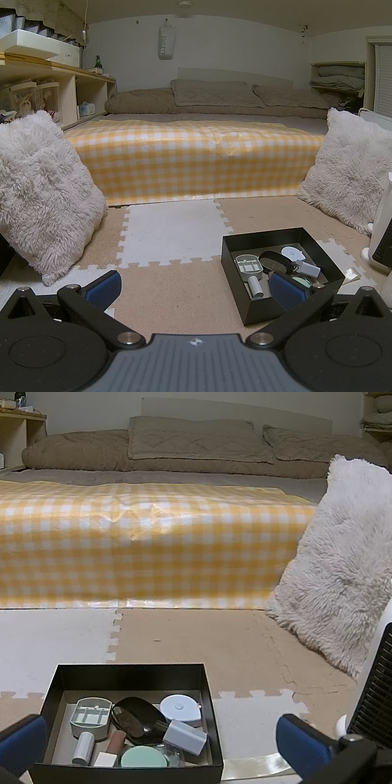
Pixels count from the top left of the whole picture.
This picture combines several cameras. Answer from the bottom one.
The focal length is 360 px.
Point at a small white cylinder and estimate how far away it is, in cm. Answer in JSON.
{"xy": [84, 748], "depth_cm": 40.5}
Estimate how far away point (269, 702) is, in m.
0.511
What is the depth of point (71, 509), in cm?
66.6
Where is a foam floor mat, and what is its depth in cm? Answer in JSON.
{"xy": [41, 641], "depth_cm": 65.7}
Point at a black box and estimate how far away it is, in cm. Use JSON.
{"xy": [130, 783], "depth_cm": 33.5}
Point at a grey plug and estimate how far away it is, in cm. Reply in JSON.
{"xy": [187, 737], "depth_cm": 40.2}
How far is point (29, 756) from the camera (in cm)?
10.9
